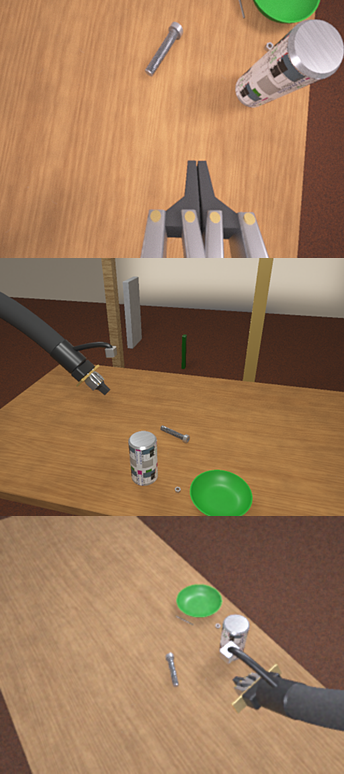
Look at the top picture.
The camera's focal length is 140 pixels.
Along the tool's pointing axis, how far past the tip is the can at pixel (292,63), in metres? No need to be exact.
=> 0.11 m
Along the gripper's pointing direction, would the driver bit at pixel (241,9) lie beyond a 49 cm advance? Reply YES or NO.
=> NO
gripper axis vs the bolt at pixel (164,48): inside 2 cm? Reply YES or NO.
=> NO
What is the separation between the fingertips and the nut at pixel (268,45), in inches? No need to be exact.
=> 12 in
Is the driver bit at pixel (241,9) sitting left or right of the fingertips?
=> right
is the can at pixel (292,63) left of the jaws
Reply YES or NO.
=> NO
